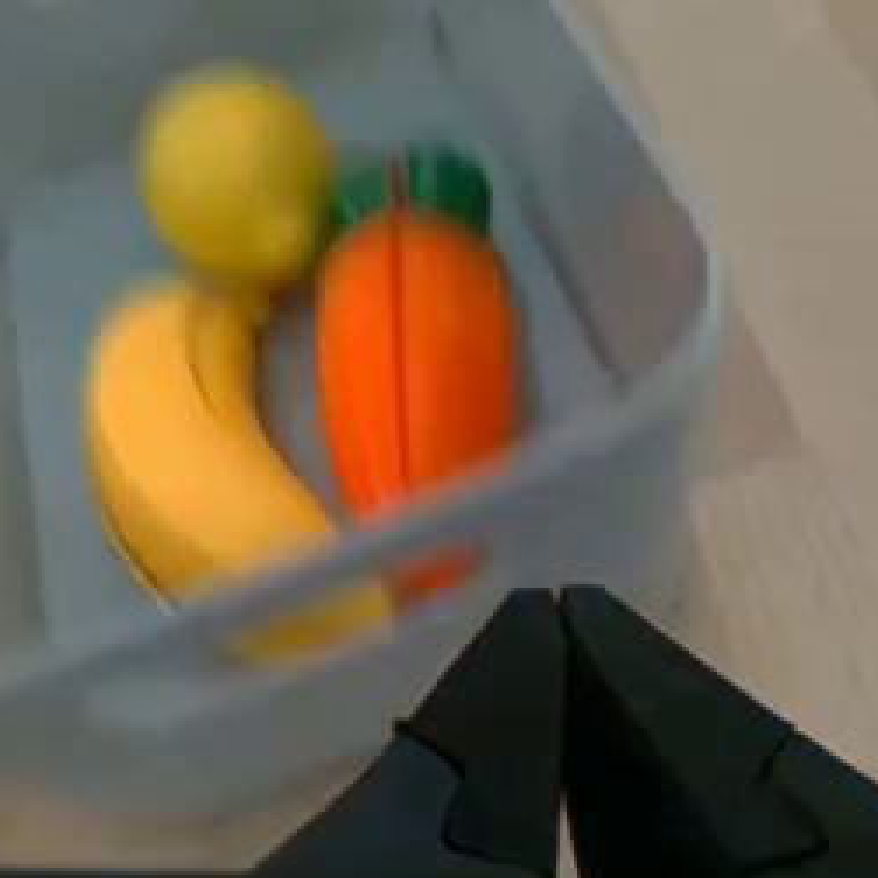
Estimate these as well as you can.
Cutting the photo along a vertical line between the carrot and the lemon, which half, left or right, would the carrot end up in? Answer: right
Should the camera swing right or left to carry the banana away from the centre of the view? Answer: right
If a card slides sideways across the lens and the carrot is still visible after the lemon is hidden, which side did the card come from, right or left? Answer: left
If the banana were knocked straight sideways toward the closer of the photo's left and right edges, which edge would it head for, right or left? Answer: left
